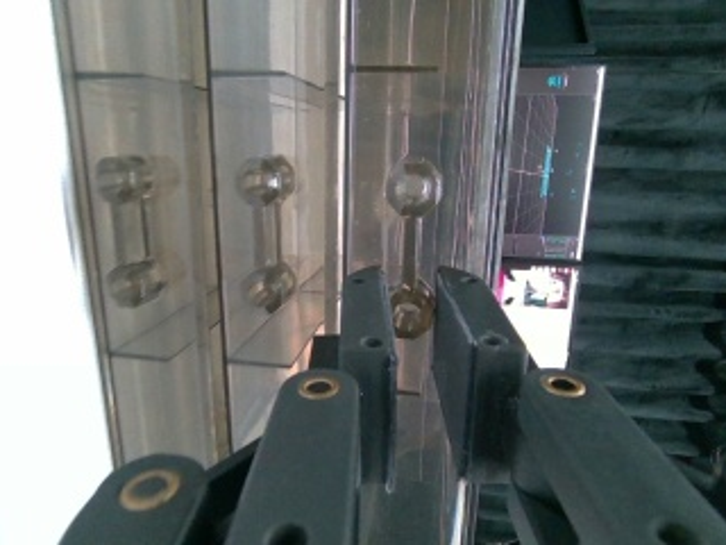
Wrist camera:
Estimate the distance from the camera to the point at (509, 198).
around 147.6 cm
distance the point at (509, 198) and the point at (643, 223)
around 55.8 cm
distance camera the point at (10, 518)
around 11.3 cm
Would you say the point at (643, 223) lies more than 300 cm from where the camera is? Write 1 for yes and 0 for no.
0
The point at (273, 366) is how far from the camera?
around 11.8 cm
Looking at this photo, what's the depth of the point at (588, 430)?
around 5.9 cm
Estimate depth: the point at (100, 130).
around 11.8 cm
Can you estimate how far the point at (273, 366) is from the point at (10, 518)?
around 6.9 cm
